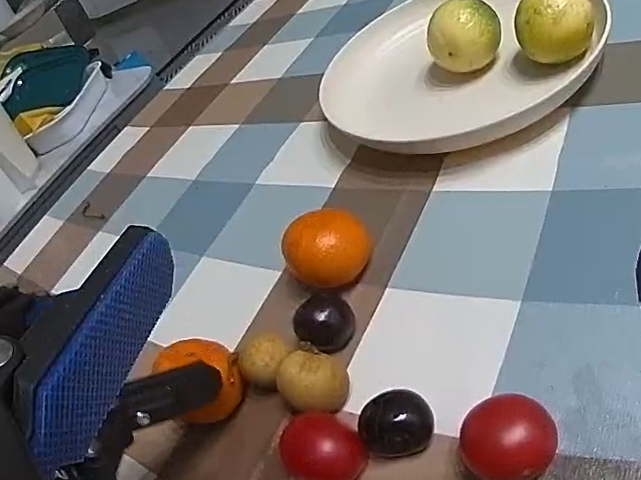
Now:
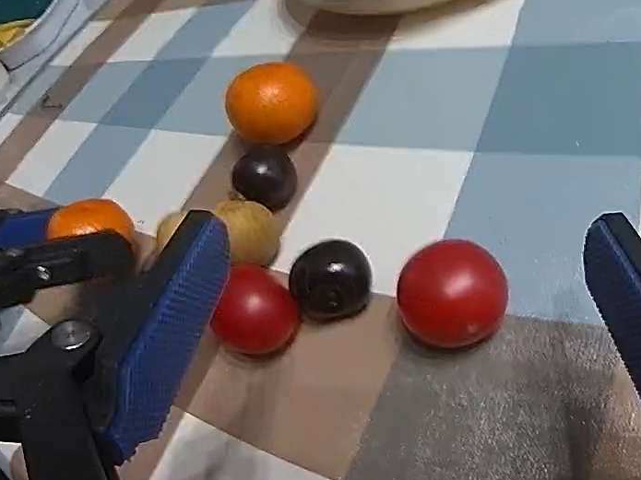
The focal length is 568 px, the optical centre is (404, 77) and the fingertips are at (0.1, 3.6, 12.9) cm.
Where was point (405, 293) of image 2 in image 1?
[467, 440]
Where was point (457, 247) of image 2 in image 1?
[513, 401]
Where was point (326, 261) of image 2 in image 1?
[393, 411]
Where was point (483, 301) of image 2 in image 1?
[537, 450]
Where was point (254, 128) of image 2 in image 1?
[312, 275]
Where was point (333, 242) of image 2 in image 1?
[398, 392]
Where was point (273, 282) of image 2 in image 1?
[342, 426]
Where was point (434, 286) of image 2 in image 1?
[493, 437]
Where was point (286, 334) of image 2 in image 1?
[356, 472]
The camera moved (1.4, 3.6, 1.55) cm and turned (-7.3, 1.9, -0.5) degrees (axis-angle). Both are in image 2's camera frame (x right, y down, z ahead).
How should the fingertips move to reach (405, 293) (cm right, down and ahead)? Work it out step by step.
In image 1: (467, 440)
Lens distortion: too large to triangulate
Estimated depth ≈ 15.0 cm
Right of the camera ≈ 0.0 cm
Down from the camera ≈ 6.0 cm
Offset = (right, down, depth) − fingertips = (0.0, 6.0, 15.0) − (0.1, 3.6, 12.9) = (-0.1, 2.4, 2.1) cm
Between the fingers? no
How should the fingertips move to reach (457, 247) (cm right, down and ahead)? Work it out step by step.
In image 1: (513, 401)
Lens distortion: too large to triangulate
Estimated depth ≈ 15.5 cm
Right of the camera ≈ 1.5 cm
Down from the camera ≈ 4.8 cm
Offset = (right, down, depth) − fingertips = (1.5, 4.8, 15.5) − (0.1, 3.6, 12.9) = (1.4, 1.2, 2.6) cm
Between the fingers? no
